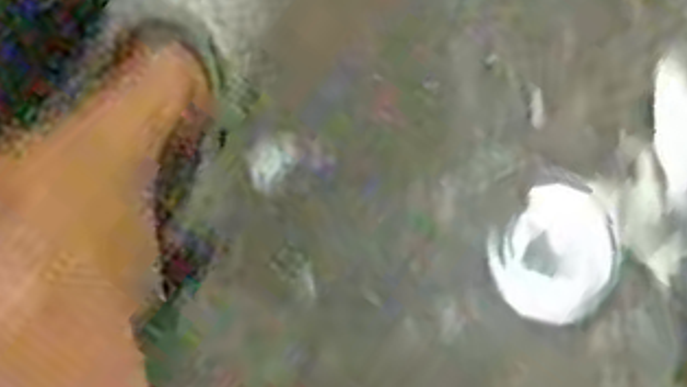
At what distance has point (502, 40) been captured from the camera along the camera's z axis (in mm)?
993

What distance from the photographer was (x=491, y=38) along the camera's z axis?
99.7 centimetres

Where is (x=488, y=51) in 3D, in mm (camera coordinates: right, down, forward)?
(111, -109, 988)

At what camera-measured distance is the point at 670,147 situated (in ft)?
3.04

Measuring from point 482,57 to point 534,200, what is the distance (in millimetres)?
120

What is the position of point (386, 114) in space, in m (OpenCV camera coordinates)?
(0.033, -0.060, 0.983)

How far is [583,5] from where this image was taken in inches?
39.24

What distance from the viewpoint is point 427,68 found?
0.99 m

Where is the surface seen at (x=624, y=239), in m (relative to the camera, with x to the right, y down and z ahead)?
(0.200, 0.033, 0.919)

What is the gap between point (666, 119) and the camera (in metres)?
0.93

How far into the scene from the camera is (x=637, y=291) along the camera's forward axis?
90.2 centimetres

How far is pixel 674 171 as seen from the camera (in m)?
0.92

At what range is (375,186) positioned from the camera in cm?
97.7
